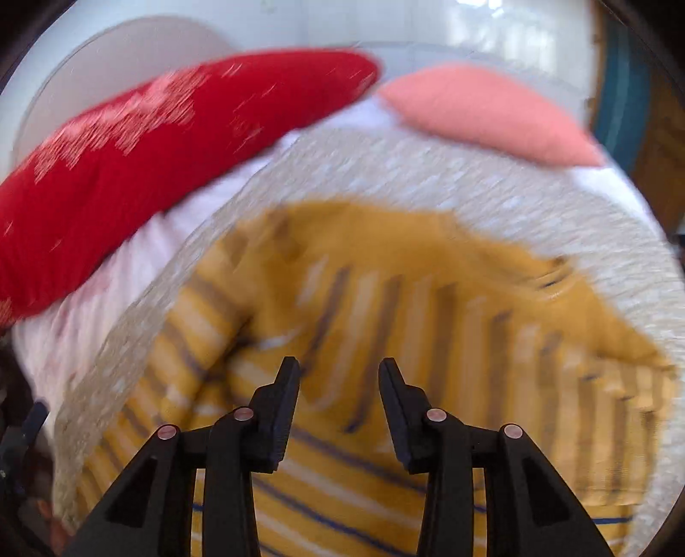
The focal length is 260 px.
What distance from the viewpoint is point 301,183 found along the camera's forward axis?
29.8 centimetres

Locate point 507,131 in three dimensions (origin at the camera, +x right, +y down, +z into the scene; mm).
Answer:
(261, -252, 283)

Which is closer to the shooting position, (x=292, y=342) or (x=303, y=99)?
(x=292, y=342)

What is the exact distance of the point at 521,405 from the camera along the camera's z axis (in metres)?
0.109

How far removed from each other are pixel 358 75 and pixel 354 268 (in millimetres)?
836

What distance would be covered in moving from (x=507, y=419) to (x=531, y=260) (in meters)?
0.130

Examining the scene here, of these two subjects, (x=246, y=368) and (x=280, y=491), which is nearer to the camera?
(x=280, y=491)

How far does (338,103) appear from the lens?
571 millimetres

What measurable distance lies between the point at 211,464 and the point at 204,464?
16 millimetres

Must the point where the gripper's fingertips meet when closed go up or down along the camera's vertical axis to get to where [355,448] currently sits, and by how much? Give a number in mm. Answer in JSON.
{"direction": "down", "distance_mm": 43}

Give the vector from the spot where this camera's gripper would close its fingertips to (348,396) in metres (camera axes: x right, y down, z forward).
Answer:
(0.005, 0.019, 0.008)

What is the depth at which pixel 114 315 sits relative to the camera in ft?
0.662

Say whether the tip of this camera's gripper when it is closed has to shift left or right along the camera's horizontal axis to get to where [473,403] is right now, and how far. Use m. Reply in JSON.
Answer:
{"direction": "right", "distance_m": 0.071}

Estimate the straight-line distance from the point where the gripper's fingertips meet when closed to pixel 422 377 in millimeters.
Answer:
46

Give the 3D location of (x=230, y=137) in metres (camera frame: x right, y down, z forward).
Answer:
(-0.176, -0.257, 0.346)

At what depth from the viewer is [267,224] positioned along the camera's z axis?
0.205 m

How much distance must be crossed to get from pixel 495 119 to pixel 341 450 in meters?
0.448

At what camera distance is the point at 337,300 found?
0.175m

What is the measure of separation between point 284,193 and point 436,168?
0.197 meters

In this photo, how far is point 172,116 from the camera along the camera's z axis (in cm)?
25.3

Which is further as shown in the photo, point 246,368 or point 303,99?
point 303,99

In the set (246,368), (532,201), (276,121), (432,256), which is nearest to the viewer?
(246,368)

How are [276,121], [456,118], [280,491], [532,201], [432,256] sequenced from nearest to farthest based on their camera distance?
[280,491]
[432,256]
[532,201]
[456,118]
[276,121]

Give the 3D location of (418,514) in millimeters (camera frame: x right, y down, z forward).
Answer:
(40, 110, 92)

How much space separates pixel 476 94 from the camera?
0.269 meters

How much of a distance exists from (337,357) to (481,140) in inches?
16.11

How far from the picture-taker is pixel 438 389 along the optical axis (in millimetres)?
128
